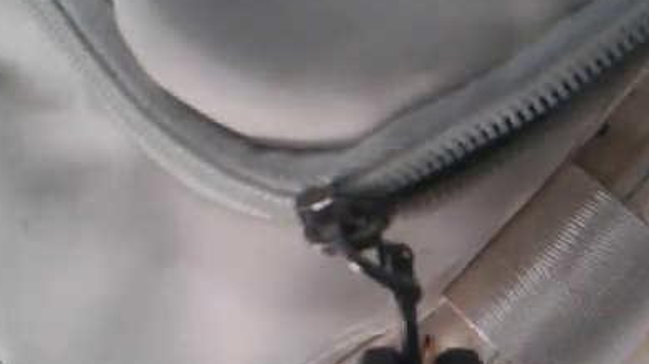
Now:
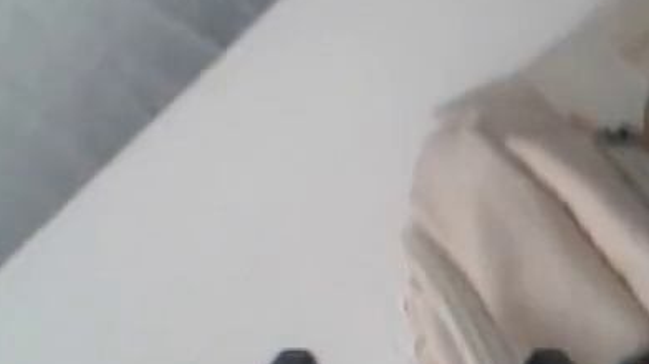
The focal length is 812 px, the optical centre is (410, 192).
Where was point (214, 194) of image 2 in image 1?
out of view
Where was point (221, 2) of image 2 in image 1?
out of view
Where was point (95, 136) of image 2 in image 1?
out of view
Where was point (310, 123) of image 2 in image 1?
out of view
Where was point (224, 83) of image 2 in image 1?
out of view
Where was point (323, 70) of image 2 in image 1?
out of view
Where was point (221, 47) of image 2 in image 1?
out of view
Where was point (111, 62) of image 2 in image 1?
out of view
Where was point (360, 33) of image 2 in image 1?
out of view
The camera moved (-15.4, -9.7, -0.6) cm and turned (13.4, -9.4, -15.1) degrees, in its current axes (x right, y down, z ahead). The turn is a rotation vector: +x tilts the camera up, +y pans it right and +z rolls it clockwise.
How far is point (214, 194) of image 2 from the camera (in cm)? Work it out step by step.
In image 1: out of view, so can't triangulate
Depth by eye ≈ 51.6 cm
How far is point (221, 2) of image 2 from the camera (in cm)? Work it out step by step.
In image 1: out of view, so can't triangulate
Depth by eye ≈ 58.7 cm
